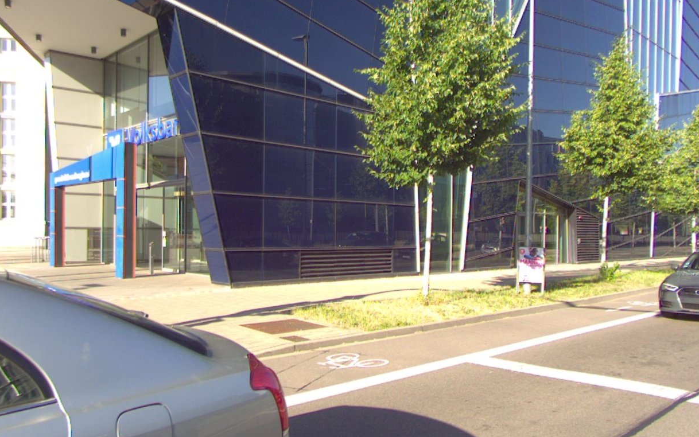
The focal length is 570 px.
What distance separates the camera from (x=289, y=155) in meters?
15.2

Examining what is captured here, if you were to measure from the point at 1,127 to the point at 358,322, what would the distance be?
1555 inches

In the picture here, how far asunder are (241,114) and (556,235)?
20.8m

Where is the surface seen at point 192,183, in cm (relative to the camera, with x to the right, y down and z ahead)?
(-390, -84, 1382)

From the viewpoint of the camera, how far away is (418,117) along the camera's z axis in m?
10.7

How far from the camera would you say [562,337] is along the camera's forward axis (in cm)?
930

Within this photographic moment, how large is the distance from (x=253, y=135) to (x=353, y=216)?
419 cm

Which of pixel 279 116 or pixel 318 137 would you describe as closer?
pixel 279 116

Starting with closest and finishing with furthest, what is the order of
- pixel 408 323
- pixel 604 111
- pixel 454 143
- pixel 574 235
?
pixel 408 323 < pixel 454 143 < pixel 604 111 < pixel 574 235

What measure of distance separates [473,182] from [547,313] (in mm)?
10189

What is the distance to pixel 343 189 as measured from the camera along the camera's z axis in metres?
16.8

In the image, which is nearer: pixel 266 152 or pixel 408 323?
pixel 408 323

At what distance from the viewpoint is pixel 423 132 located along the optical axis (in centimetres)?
1095

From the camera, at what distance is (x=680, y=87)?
4013cm

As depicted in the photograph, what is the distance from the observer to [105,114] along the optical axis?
74.2ft

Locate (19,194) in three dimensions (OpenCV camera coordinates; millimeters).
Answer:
(-22039, -1589, 35493)

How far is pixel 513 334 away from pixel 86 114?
1922cm

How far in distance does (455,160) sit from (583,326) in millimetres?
3804

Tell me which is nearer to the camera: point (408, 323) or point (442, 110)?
point (408, 323)

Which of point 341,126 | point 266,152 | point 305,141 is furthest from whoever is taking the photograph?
point 341,126

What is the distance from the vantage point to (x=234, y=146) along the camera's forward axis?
13959 millimetres

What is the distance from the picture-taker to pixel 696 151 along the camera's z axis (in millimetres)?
26592

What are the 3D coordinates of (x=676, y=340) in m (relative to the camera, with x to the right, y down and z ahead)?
(4.77, 1.76, 9.19)
